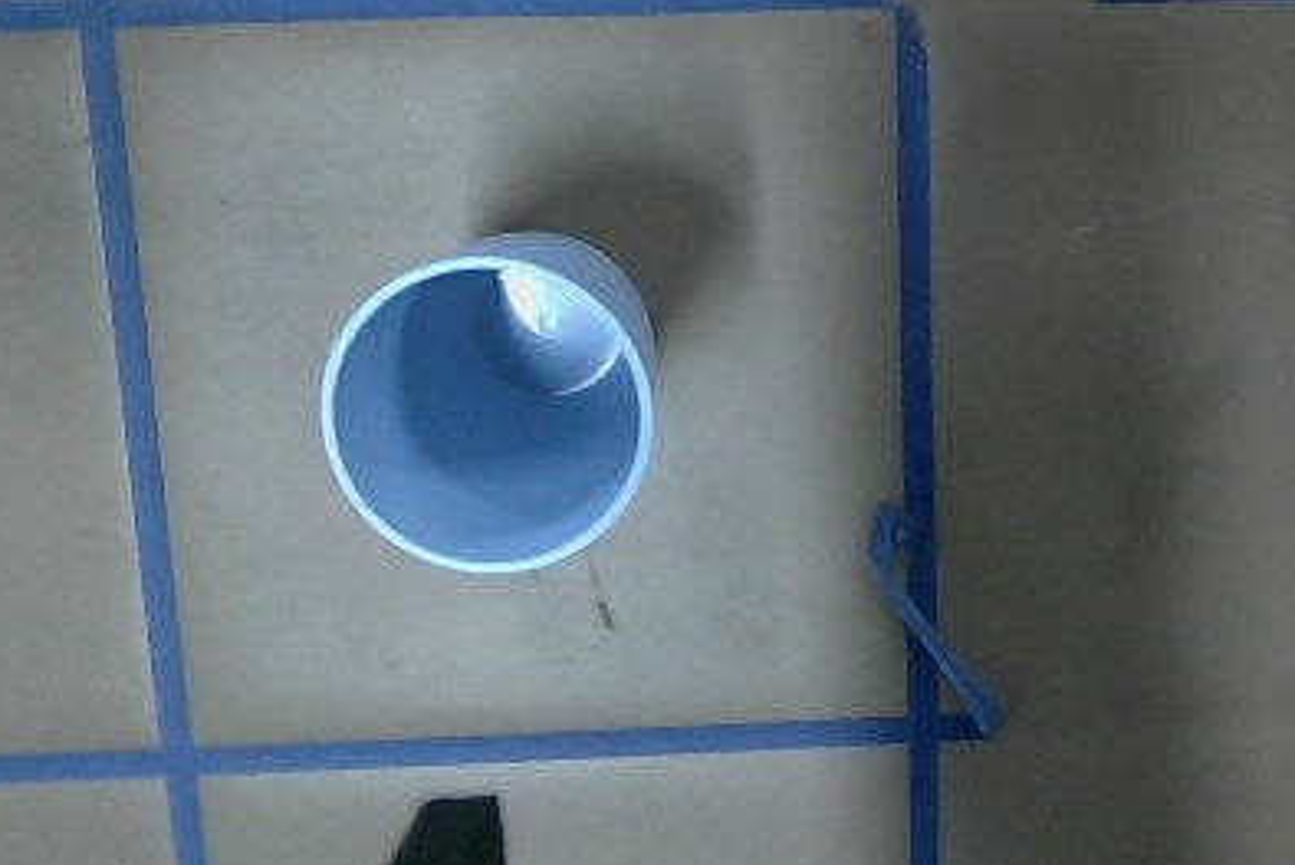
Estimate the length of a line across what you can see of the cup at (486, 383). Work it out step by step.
Actual size ≈ 8.2 cm
Edges: (486, 241), (486, 570)
Apparent size = 570 - 241 = 329 px
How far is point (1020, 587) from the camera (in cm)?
49.3
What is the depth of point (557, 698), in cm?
49.3
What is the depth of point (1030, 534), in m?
0.489
